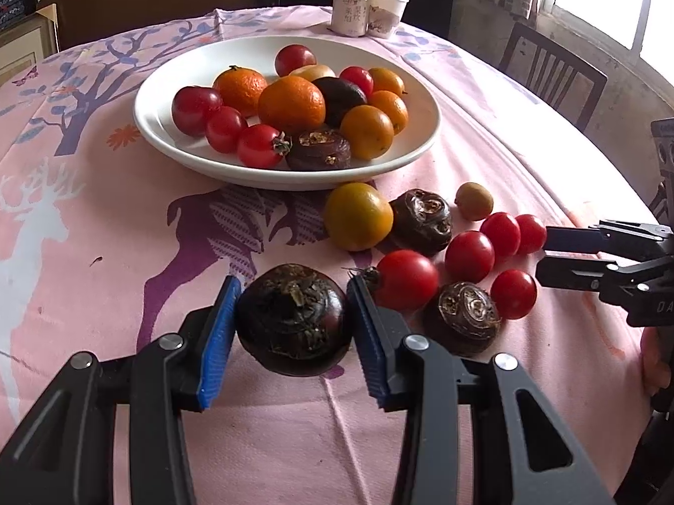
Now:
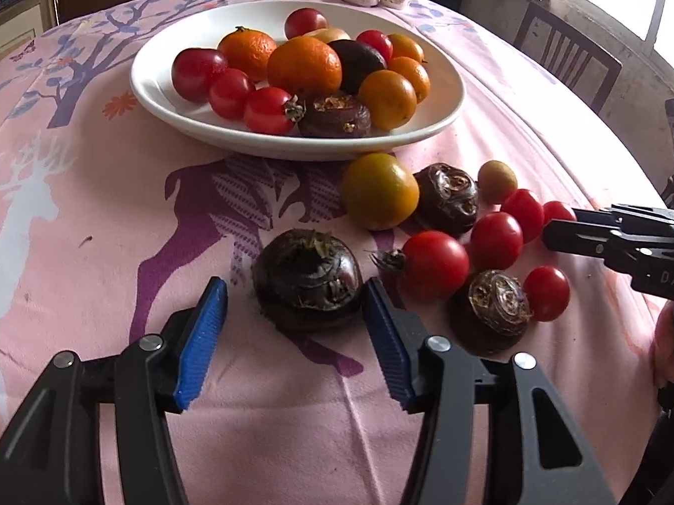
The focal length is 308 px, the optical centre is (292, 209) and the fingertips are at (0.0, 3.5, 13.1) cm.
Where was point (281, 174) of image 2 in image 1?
[271, 203]
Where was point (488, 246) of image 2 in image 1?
[460, 263]
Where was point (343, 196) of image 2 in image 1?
[325, 222]
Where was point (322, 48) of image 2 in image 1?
[307, 87]
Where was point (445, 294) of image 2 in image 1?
[417, 305]
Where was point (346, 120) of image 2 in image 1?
[327, 153]
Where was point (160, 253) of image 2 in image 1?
[164, 272]
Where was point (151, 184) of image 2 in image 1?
[154, 211]
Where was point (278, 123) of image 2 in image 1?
[268, 157]
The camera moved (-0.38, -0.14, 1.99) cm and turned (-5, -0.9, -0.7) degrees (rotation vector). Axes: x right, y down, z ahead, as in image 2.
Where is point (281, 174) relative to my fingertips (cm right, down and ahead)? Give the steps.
Match in image 1: (271, 203)
Lens distortion: small
With the camera's turn undone = (271, 203) rotated by (5, 0.9, 0.7) degrees = (276, 176)
Shift in x = 276 - 281 = -5 px, too small to triangulate
Estimated depth ≈ 16.9 cm
Right of the camera = (x - centre x) * depth / focal length = (281 - 292) * 16.9 / 308 = -0.6 cm
Down from the camera = (y - centre y) * depth / focal length = (174 - 209) * 16.9 / 308 = -1.9 cm
Offset = (right, down, depth) - fingertips = (-0.6, -1.9, 16.9) - (0.0, 3.5, 13.1) = (-0.6, -5.4, 3.8) cm
If I closed now, would that point be between the fingertips? no
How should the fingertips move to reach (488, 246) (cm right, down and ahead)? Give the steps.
Match in image 1: (460, 263)
Lens distortion: too large to triangulate
Estimated depth ≈ 12.3 cm
Right of the camera ≈ 9.2 cm
Down from the camera ≈ 1.8 cm
Offset = (right, down, depth) - fingertips = (9.2, 1.8, 12.3) - (0.0, 3.5, 13.1) = (9.2, -1.7, -0.8) cm
If I closed now, would that point be between the fingertips? no
